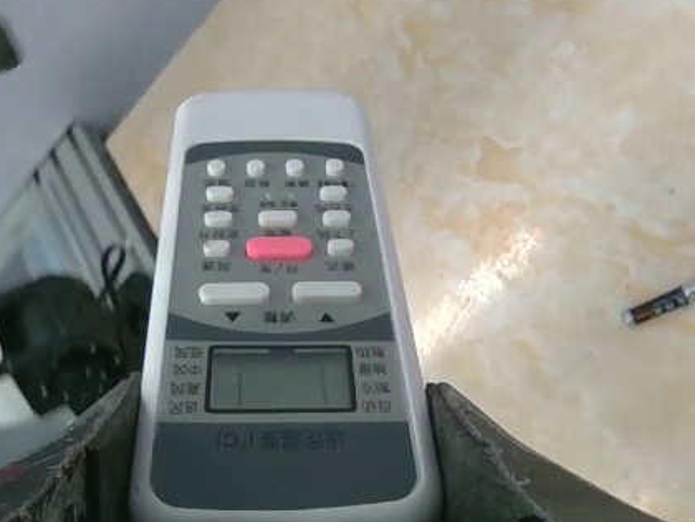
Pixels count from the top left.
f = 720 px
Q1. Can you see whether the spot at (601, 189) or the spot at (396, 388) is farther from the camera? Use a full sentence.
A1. For the spot at (601, 189) versus the spot at (396, 388), the deeper object is the spot at (601, 189).

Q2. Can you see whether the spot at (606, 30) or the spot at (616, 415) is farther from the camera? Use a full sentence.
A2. For the spot at (606, 30) versus the spot at (616, 415), the deeper object is the spot at (606, 30).

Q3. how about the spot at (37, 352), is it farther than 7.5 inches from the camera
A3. yes

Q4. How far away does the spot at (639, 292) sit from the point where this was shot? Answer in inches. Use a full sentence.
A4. The spot at (639, 292) sits 15.9 inches from the camera.

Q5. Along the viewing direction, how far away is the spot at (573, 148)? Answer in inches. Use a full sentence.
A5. The spot at (573, 148) has a depth from the camera of 17.6 inches.

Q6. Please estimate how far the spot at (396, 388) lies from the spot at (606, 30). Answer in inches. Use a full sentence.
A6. The distance separating the spot at (396, 388) and the spot at (606, 30) is roughly 15.5 inches.

